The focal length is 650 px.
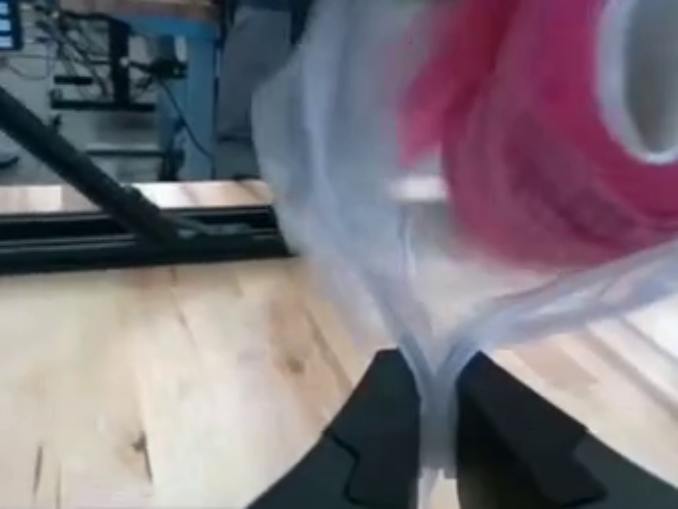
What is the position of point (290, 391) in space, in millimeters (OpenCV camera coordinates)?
(-30, 87, 414)

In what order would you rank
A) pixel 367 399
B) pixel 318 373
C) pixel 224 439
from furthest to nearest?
pixel 318 373 → pixel 224 439 → pixel 367 399

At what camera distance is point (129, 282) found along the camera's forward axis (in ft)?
1.682

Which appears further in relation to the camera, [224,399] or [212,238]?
[212,238]

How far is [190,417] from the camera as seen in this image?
38.3 cm

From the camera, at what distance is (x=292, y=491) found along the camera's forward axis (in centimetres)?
6.1

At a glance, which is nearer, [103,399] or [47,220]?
[103,399]

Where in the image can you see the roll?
(604, 79)

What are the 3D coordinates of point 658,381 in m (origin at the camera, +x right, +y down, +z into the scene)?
(0.233, 0.092, 0.463)

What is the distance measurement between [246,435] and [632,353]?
30.6cm

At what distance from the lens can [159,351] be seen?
439mm

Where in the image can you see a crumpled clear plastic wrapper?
(365, 218)

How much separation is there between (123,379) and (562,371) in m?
0.299

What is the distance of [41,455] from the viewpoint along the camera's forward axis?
0.345m

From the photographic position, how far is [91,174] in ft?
1.639

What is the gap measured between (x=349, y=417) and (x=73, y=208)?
1.858 feet

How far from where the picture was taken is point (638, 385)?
45.6cm

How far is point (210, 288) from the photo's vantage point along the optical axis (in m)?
0.519

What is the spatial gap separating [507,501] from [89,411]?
0.356 meters
